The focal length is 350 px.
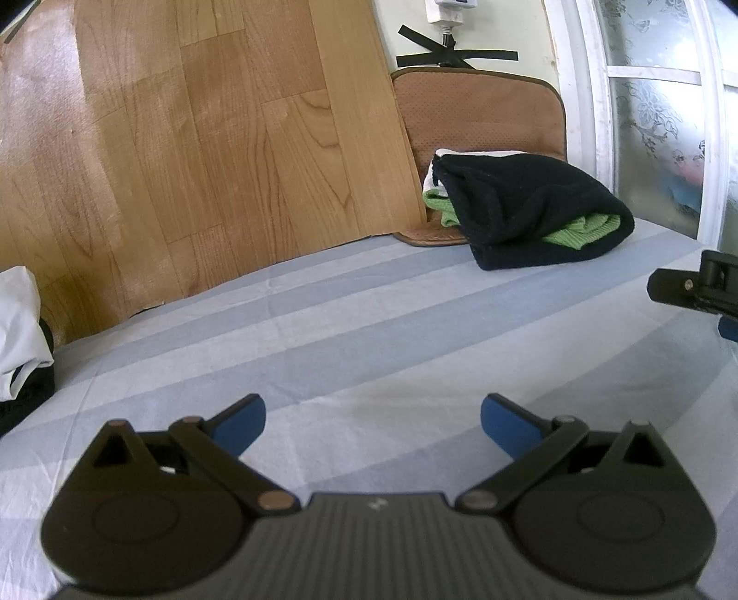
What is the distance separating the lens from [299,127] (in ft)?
1.30

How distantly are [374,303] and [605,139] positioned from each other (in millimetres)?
562

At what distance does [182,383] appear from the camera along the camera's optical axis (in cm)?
25.2

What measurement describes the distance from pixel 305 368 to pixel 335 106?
0.35m

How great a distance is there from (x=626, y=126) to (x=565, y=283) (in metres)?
0.43

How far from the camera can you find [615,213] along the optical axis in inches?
11.33

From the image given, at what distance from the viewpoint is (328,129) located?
0.41 meters

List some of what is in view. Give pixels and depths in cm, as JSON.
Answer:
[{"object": "striped sheet", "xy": [369, 323], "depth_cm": 29.0}]

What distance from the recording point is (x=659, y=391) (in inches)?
6.56

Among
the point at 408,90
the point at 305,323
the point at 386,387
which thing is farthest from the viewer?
the point at 408,90

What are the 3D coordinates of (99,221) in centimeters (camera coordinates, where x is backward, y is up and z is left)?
(-35.5, 13.2, 39.3)

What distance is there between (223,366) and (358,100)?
374 millimetres

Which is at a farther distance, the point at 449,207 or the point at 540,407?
the point at 449,207

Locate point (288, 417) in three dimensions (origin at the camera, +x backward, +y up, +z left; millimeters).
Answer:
(-209, -66, 57)

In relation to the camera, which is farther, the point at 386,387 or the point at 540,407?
the point at 386,387

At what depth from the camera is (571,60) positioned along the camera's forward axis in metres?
0.43

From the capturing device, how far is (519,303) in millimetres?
282

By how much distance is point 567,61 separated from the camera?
0.43m
